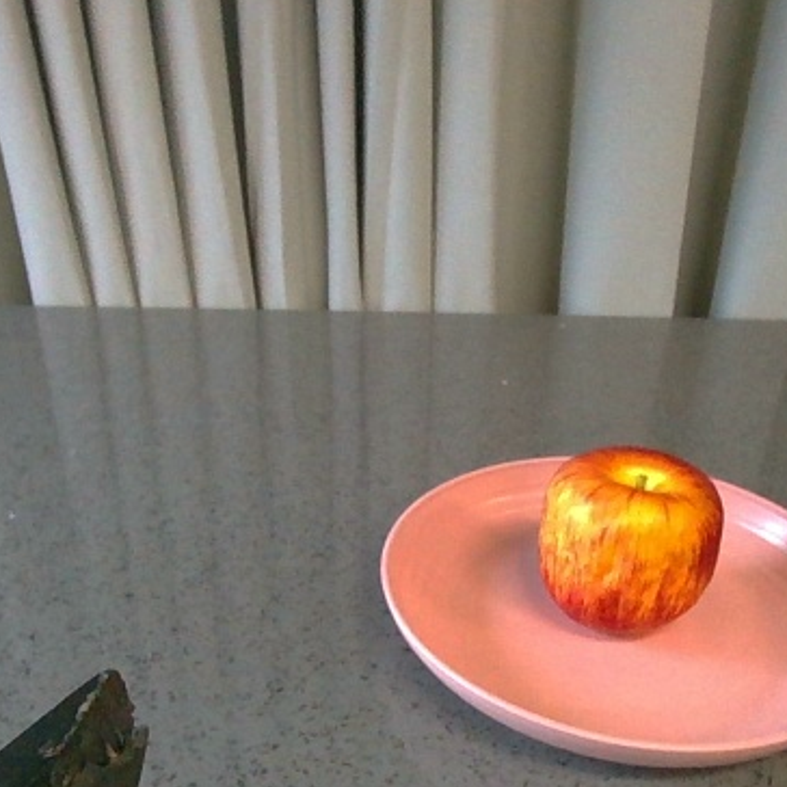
If a crop mistakenly cut the part of the plate @ (759, 667) out of the photo, which half was removed, left or right?
=> right
Would pulling the apple to the right bring it closer to the centre of the photo?
=> no
Should the camera swing right or left to carry the plate @ (759, 667) away from the centre of the view?
=> left
If a marble started at the apple and rolled straight toward the left edge of the photo, would it cross the photo's centre line?
=> yes
